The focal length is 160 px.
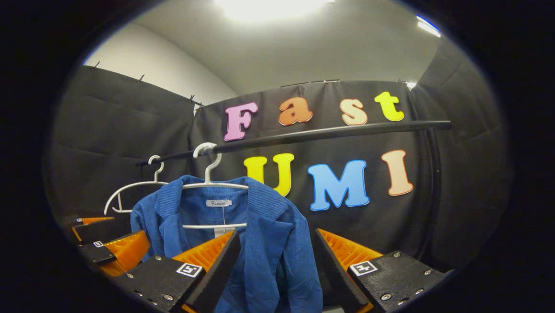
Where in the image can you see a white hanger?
(209, 185)

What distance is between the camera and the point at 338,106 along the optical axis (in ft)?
3.145

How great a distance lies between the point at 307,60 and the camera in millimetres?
1976

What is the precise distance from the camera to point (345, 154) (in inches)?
33.92

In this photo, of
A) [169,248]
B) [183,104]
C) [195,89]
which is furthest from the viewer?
[195,89]

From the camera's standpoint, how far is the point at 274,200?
0.297 m

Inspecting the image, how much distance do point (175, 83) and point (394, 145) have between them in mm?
2538

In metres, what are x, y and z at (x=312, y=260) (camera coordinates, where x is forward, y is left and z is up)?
(0.283, -0.085, -0.286)

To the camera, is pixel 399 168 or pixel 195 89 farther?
pixel 195 89

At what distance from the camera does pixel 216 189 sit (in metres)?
0.308

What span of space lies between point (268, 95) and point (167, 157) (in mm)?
991

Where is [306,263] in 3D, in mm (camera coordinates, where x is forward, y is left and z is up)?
(274, -71, -287)

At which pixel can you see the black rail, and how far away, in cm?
(324, 133), 22.2 cm

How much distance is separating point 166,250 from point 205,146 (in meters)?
0.259

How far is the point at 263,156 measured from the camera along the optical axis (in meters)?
0.984

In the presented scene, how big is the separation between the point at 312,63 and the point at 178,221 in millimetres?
2717

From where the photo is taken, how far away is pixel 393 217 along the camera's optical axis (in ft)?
2.183

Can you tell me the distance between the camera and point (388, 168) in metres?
0.760

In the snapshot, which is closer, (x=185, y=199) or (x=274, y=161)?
(x=185, y=199)
